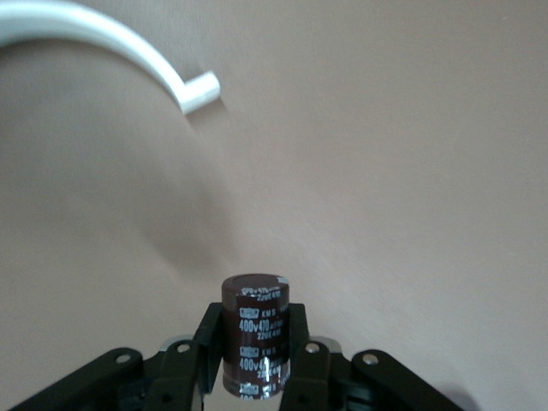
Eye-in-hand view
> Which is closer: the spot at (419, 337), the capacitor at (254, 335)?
capacitor at (254, 335)
